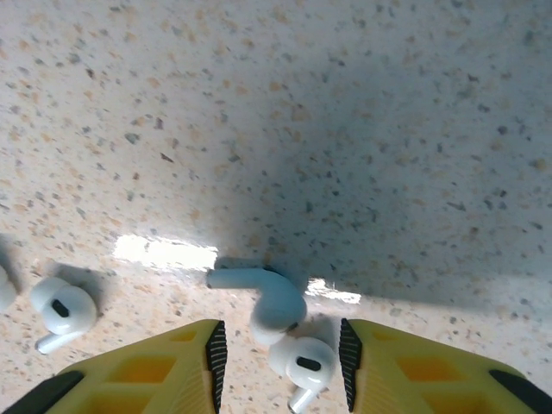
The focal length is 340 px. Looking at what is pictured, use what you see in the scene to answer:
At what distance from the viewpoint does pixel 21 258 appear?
0.120 metres

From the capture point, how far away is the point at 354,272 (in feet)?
0.345

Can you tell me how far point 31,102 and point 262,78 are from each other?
0.072m

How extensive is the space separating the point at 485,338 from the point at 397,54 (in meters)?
0.090

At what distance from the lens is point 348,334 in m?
0.085

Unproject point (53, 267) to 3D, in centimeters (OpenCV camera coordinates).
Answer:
(-7.9, 2.0, 11.9)

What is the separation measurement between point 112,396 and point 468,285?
97 mm

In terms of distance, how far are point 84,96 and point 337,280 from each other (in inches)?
3.74

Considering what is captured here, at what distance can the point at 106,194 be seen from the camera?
108 mm

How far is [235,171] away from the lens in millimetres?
100

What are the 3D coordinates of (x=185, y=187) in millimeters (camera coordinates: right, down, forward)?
(-28, -7, 104)

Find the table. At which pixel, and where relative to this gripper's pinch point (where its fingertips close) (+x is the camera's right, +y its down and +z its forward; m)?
(345, 129), offset (0.017, -0.057, 0.000)

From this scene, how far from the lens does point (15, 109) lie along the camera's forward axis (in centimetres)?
10.3

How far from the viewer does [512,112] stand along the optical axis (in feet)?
0.282

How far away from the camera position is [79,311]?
11.1 centimetres

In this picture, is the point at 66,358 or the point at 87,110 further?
the point at 66,358

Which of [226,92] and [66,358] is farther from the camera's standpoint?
[66,358]

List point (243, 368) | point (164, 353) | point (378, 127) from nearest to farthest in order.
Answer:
point (164, 353) < point (378, 127) < point (243, 368)
